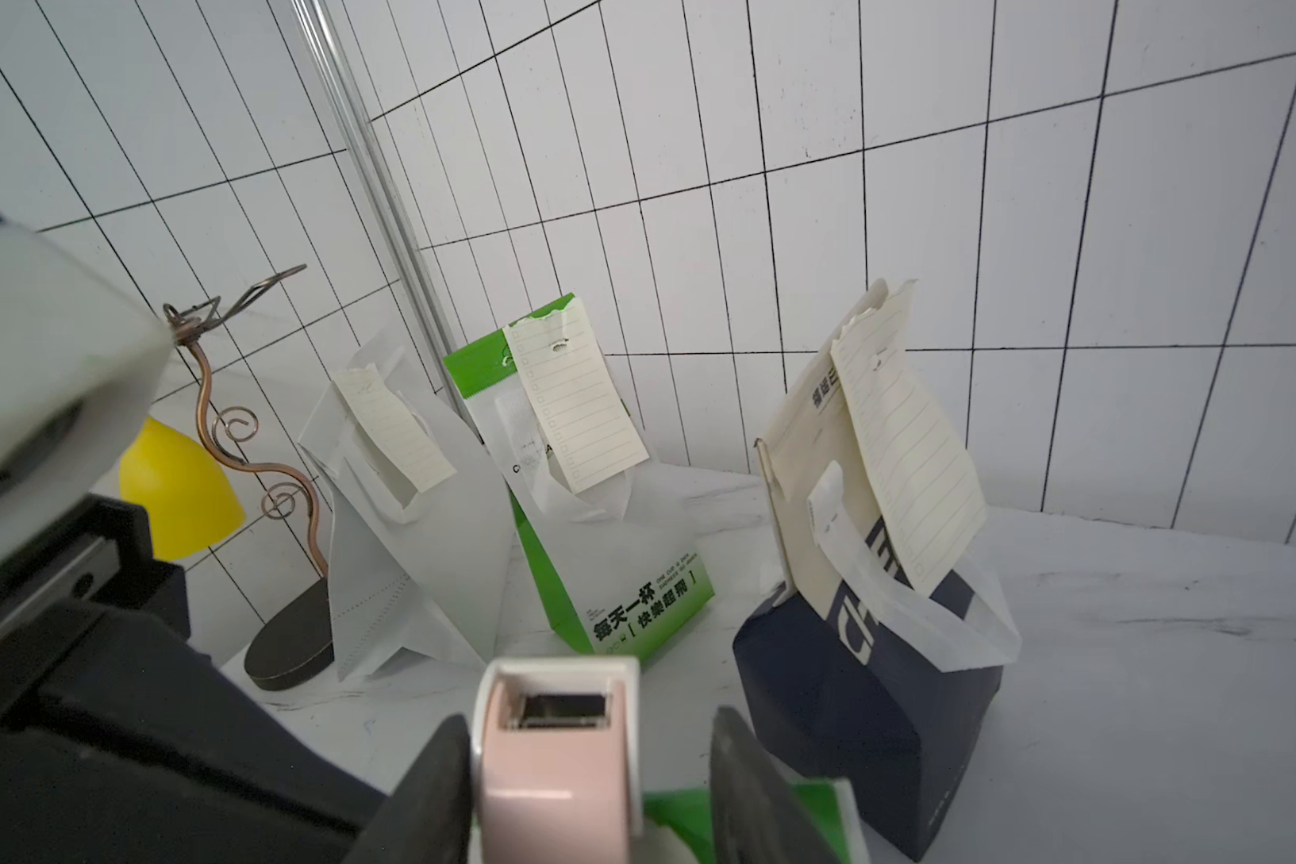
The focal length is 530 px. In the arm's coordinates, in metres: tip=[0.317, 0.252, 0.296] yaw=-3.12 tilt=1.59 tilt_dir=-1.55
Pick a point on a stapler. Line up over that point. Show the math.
Stapler: pixel (554, 785)
Where the gripper would land: (589, 741)
Error right in the image: about -0.004 m
Error up in the image: about -0.010 m
Image right, in the arm's axes = (cos(yaw), sin(yaw)) = (cos(-3.12), sin(-3.12)) = (-1.000, -0.022)
Image up, in the arm's axes = (-sin(yaw), cos(yaw)) = (0.022, -1.000)
Move = error right * image right + error up * image up = -0.004 * (-1.000, -0.022) + (-0.010) * (0.022, -1.000) = (0.004, 0.010) m
Target = tip + move = (0.317, 0.252) + (0.004, 0.010) = (0.321, 0.262) m
Length of the move = sqrt(0.004^2 + 0.010^2) = 0.011 m
Lined up before the move (within 0.02 m)? 0.011 < 0.02, so yes
